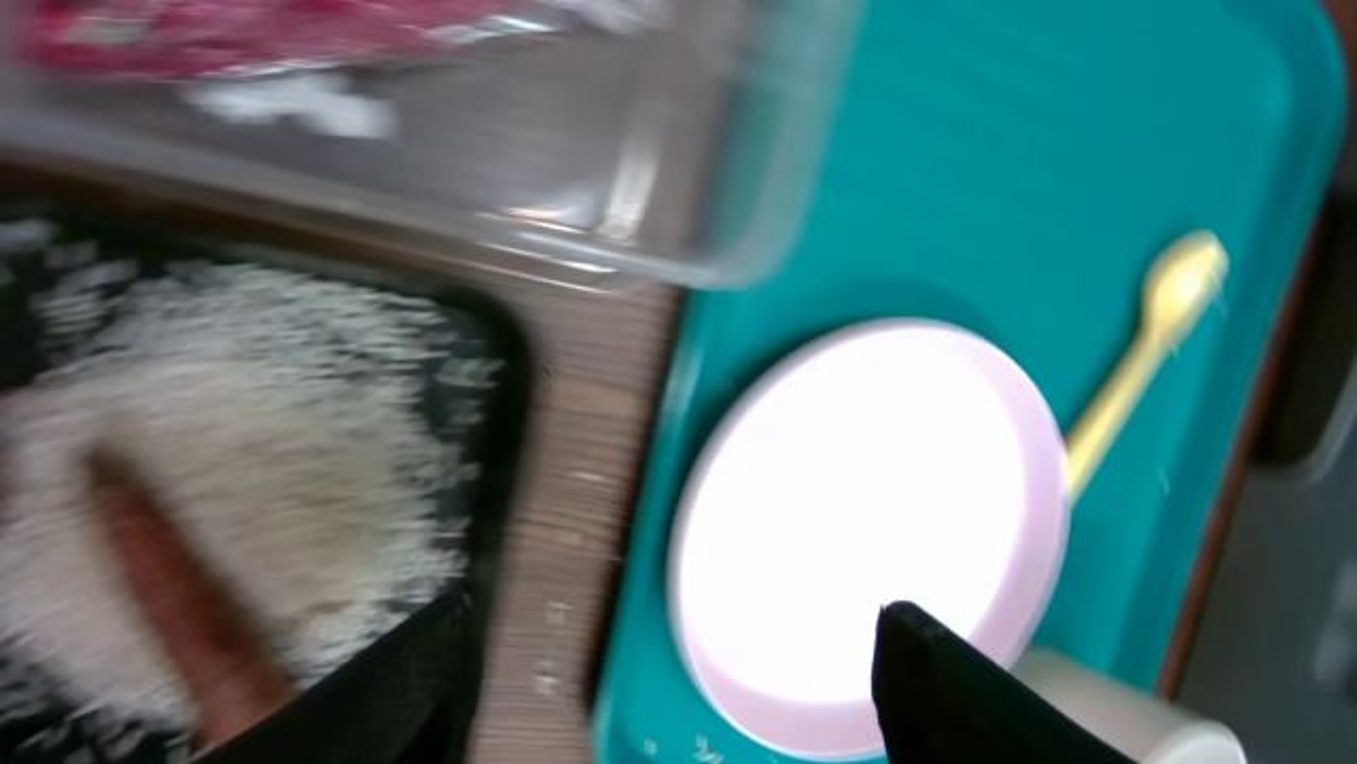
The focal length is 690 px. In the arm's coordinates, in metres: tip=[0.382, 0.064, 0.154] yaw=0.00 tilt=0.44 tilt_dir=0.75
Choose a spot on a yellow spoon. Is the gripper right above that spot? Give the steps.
Yellow spoon: pixel (1190, 268)
Where the gripper would land: (529, 409)
Error right in the picture ≈ 0.306 m
Error up in the picture ≈ 0.053 m
Picture right, in the arm's axes = (cos(yaw), sin(yaw)) = (cos(0.00), sin(0.00)) = (1.000, 0.000)
Picture up, in the arm's axes = (-sin(yaw), cos(yaw)) = (0.000, 1.000)
Move = error right × picture right + error up × picture up = 0.306 × (1.000, 0.000) + 0.053 × (0.000, 1.000) = (0.306, 0.053) m
Target = tip + move = (0.382, 0.064) + (0.306, 0.053) = (0.688, 0.117) m
Length of the move = √(0.306² + 0.053²) = 0.311 m
Lined up (within 0.02 m)? 0.311 ≥ 0.02, so no
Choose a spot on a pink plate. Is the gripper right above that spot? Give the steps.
Pink plate: pixel (874, 497)
Where the gripper would land: (529, 409)
Error right in the picture ≈ 0.144 m
Error up in the picture ≈ -0.046 m
Picture right, in the arm's axes = (cos(yaw), sin(yaw)) = (cos(0.00), sin(0.00)) = (1.000, 0.000)
Picture up, in the arm's axes = (-sin(yaw), cos(yaw)) = (0.000, 1.000)
Move = error right × picture right + error up × picture up = 0.144 × (1.000, 0.000) + (-0.046) × (0.000, 1.000) = (0.144, -0.046) m
Target = tip + move = (0.382, 0.064) + (0.144, -0.046) = (0.526, 0.018) m
Length of the move = √(0.144² + (-0.046)²) = 0.151 m
Lined up (within 0.02 m)? 0.151 ≥ 0.02, so no
